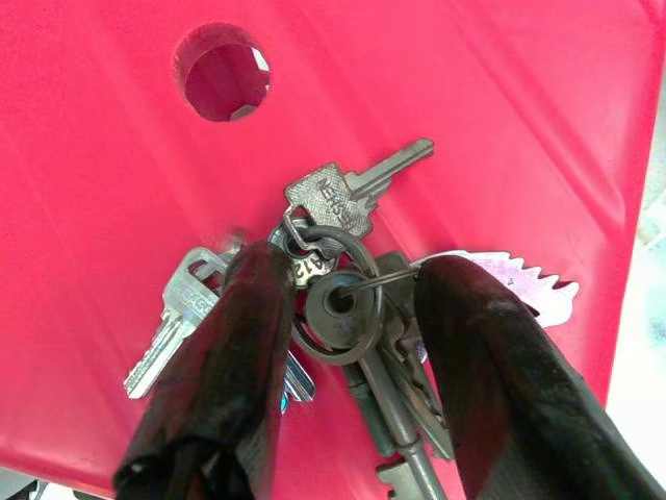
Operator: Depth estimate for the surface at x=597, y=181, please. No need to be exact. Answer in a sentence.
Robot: The range from the camera to the surface at x=597, y=181 is 12 cm.
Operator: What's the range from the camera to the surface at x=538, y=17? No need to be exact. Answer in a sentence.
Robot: Relative to the camera, the surface at x=538, y=17 sits at a depth of 13 cm.
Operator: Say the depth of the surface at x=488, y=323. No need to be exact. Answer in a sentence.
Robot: The camera is separated from the surface at x=488, y=323 by 7 cm.
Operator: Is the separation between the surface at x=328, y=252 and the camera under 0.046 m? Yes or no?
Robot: No.
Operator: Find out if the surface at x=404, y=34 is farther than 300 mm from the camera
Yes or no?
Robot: No.
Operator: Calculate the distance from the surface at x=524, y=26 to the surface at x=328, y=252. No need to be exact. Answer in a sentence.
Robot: The 3D distance between the surface at x=524, y=26 and the surface at x=328, y=252 comes to 9 cm.
